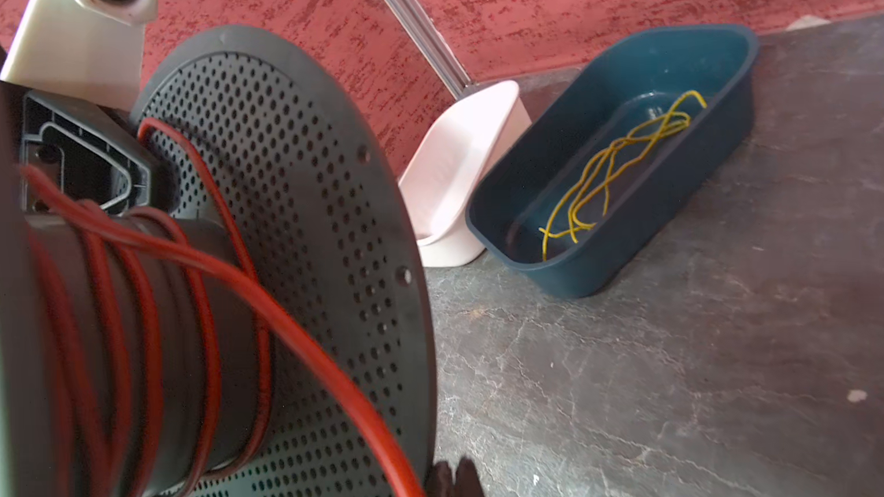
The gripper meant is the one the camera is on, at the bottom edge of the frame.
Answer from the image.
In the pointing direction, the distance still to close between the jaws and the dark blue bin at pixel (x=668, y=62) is 34.1 centimetres.
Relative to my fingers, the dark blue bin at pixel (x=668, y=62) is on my right.
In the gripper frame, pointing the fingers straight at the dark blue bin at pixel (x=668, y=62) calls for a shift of 21.1 centimetres to the right and 8.0 centimetres up.
